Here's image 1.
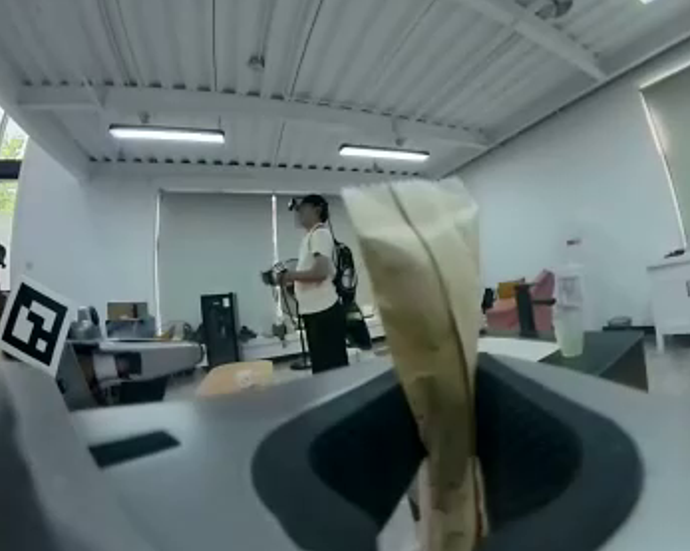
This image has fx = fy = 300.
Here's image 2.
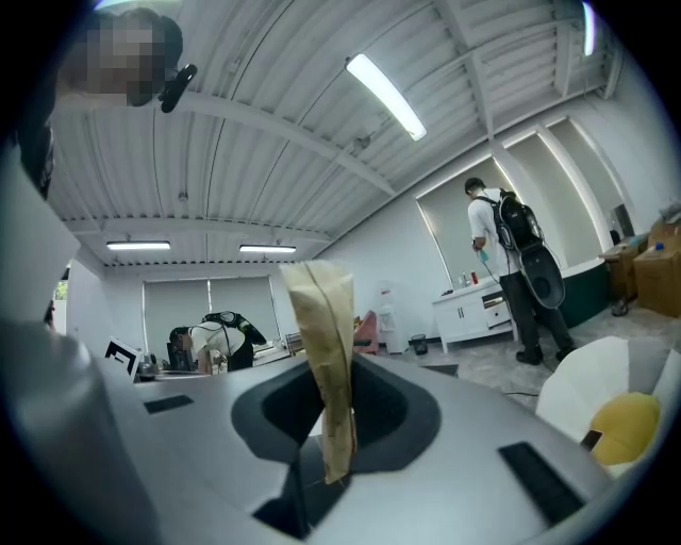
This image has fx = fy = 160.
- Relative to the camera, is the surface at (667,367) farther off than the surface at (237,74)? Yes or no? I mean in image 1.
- no
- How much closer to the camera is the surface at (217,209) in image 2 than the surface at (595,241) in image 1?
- 0.40 meters
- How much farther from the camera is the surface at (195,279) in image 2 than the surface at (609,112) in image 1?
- 1.42 meters
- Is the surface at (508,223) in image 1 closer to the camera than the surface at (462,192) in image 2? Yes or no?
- no
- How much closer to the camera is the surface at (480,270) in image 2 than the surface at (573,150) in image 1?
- 0.48 meters
